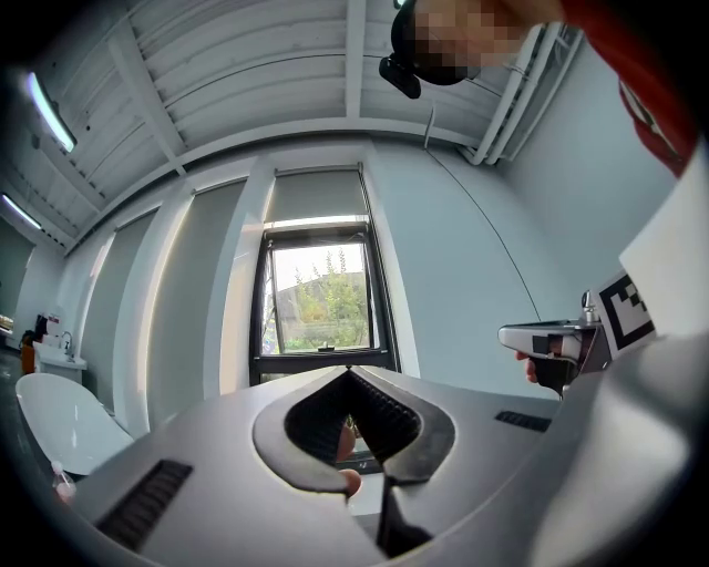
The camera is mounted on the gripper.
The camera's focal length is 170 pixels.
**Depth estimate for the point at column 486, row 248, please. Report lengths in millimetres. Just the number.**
805

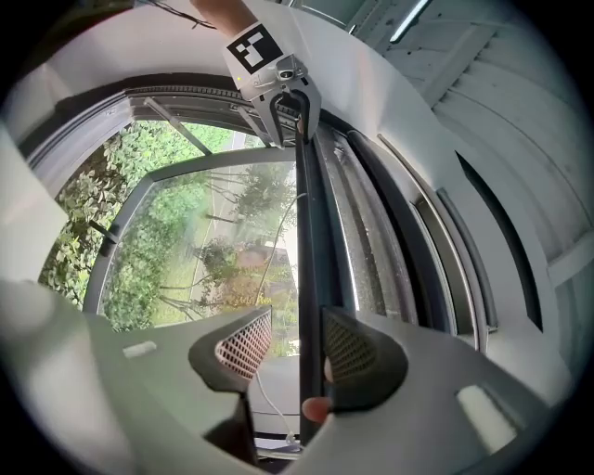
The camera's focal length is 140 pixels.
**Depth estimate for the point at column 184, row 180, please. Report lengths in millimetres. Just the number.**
417

